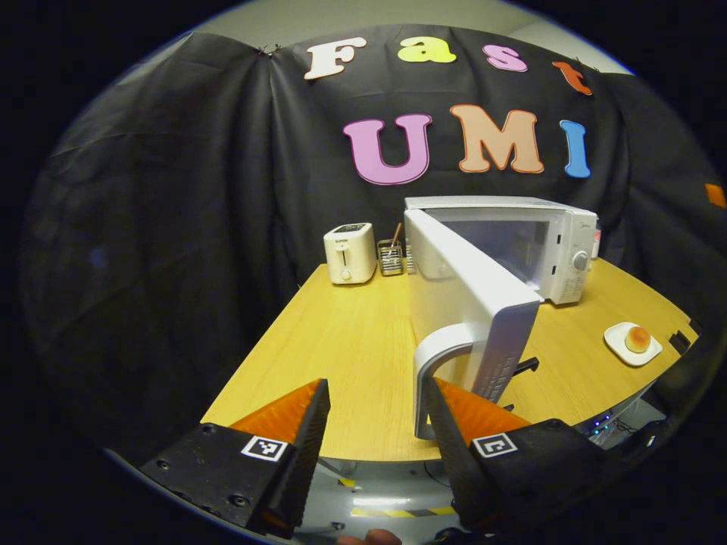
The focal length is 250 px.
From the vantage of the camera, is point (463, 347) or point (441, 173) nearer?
point (463, 347)

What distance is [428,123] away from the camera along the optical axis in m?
0.649

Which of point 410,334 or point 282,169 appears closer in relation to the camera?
point 410,334

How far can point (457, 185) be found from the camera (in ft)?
2.378

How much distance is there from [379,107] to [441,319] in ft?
2.766

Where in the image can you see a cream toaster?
(349,253)

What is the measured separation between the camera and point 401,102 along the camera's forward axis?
636 millimetres

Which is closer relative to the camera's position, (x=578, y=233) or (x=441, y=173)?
(x=578, y=233)

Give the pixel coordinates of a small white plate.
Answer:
(622, 350)

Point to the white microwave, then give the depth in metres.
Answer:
(557,239), 0.368 metres

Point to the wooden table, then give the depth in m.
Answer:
(360, 341), 0.426 m

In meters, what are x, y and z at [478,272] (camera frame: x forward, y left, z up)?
(0.129, -0.066, 0.001)

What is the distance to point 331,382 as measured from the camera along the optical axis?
32.6cm

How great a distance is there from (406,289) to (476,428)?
54.7 cm

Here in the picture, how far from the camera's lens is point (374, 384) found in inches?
12.51

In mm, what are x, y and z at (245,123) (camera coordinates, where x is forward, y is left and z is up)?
(608, 412, 585)

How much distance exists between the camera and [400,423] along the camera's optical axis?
0.793ft

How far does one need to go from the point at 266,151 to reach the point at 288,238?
1.267 ft

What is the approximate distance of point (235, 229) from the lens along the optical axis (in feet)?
2.133

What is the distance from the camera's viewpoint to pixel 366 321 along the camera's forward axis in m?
0.489

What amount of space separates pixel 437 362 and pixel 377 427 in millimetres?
198

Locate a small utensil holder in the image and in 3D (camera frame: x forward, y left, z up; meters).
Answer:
(389, 256), at (0.711, -0.077, 0.055)
